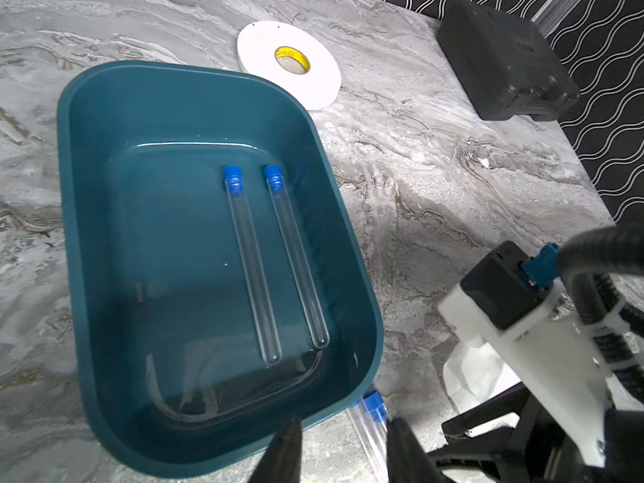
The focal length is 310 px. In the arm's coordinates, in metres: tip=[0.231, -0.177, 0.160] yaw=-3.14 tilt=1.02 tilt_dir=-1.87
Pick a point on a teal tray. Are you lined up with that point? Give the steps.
Teal tray: pixel (67, 192)
Where the gripper would land, going straight down: (254, 439)
Offset right in the image ≈ -0.123 m
Offset up in the image ≈ 0.107 m
Image right, in the arm's axes = (cos(yaw), sin(yaw)) = (cos(-3.14), sin(-3.14)) = (-1.000, -0.002)
Image up, in the arm's axes = (-sin(yaw), cos(yaw)) = (0.002, -1.000)
Move = offset right · image right + offset up · image up = -0.123 · (-1.000, -0.002) + 0.107 · (0.002, -1.000) = (0.123, -0.107) m
Target = tip + move = (0.231, -0.177) + (0.123, -0.107) = (0.354, -0.284) m
Length of the move = √(0.123² + (-0.107)²) = 0.163 m
Lined up (within 0.02 m)? 0.163 ≥ 0.02, so no
